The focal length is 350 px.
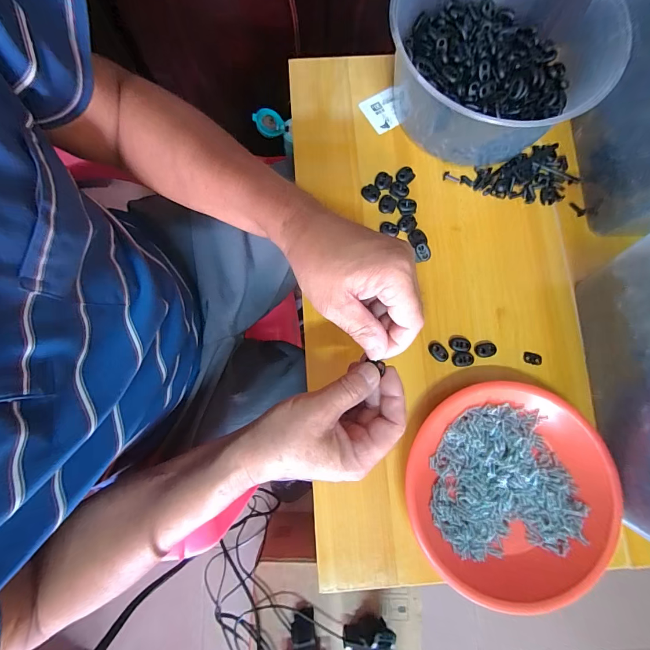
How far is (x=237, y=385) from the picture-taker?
43.3 centimetres

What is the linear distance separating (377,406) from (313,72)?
416 mm

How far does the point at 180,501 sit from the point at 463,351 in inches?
11.66

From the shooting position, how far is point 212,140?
28.9 centimetres

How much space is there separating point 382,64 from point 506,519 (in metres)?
0.534

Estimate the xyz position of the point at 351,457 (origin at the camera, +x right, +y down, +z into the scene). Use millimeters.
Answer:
(19, 95, 250)

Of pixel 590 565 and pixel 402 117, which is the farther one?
pixel 402 117

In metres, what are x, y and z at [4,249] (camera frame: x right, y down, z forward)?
(-0.178, -0.042, 0.193)

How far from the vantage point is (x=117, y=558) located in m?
0.271

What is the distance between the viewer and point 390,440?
25.6 centimetres

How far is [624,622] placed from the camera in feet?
2.659

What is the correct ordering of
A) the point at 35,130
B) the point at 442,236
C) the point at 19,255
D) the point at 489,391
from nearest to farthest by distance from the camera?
the point at 19,255
the point at 35,130
the point at 489,391
the point at 442,236

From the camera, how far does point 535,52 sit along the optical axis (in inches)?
15.69

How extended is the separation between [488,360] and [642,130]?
0.895 feet

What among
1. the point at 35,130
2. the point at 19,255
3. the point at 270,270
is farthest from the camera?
the point at 270,270

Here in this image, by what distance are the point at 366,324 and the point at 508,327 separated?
0.208 metres

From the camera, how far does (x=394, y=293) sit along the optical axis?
0.240 meters

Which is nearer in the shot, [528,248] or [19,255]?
[19,255]

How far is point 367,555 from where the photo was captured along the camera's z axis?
13.01 inches

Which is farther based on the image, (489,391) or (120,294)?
(489,391)

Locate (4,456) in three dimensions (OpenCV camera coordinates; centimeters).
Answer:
(-17.8, 7.3, 19.4)

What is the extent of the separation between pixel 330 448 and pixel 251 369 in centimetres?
23.1

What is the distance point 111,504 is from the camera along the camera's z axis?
28.9 cm
